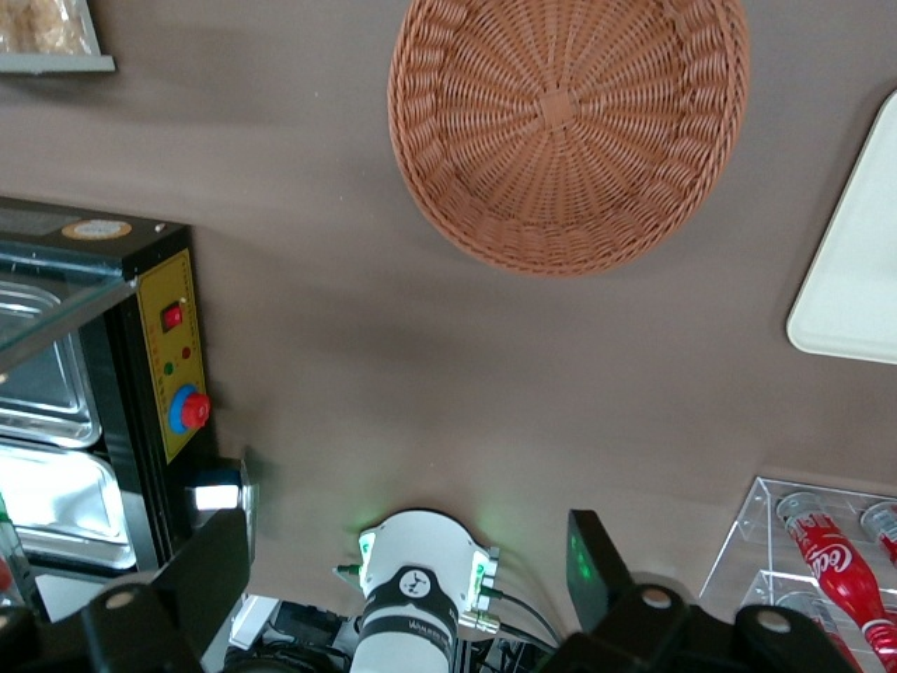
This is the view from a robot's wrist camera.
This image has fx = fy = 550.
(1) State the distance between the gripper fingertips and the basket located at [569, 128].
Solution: 43.1 centimetres
